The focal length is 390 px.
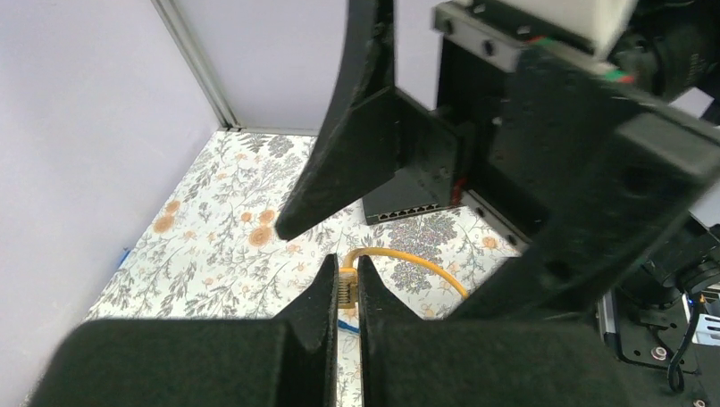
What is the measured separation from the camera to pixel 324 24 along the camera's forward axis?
2.143ft

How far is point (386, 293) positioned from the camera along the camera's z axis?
101mm

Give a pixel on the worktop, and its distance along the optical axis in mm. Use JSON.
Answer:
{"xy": [218, 251], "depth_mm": 634}

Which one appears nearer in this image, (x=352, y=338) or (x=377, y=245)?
(x=352, y=338)

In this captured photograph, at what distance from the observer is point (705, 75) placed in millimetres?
172

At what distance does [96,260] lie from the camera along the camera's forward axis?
24.32 inches

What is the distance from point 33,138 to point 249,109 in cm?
41.3

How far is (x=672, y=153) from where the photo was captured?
8.4 centimetres

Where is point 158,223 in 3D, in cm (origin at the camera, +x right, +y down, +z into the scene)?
(-37.1, 3.7, 70.0)

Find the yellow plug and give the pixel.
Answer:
(347, 291)

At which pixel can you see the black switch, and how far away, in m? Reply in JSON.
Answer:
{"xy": [414, 202], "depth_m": 0.596}

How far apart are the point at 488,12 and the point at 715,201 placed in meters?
0.347

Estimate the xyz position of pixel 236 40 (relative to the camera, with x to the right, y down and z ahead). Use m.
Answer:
(-0.233, -0.306, 0.722)

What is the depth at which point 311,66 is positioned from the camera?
2.381 ft

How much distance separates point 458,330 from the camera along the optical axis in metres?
0.035

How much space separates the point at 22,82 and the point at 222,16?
0.325 metres

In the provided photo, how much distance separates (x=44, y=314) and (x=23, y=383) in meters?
0.095

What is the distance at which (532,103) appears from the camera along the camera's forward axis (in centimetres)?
12.1

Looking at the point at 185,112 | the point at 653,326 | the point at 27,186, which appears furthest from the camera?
the point at 185,112

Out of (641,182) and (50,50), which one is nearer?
(641,182)
